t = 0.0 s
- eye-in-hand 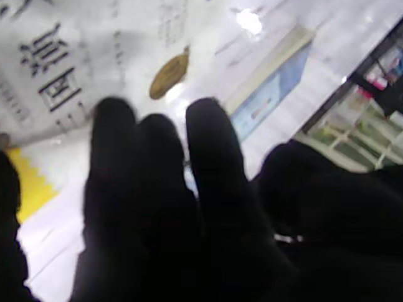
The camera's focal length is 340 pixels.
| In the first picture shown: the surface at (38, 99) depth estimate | 12.0 centimeters |
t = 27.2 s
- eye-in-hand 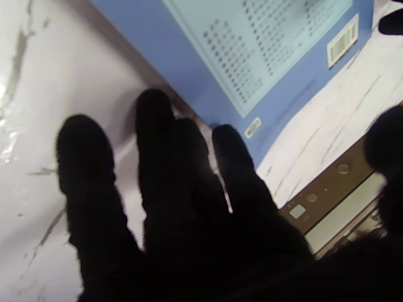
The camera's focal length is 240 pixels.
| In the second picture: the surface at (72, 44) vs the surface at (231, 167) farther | the surface at (231, 167) |
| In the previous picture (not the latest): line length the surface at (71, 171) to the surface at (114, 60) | 7.2 centimeters |
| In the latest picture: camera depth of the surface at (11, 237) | 11.2 centimeters |
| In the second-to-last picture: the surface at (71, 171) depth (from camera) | 17.9 centimeters |
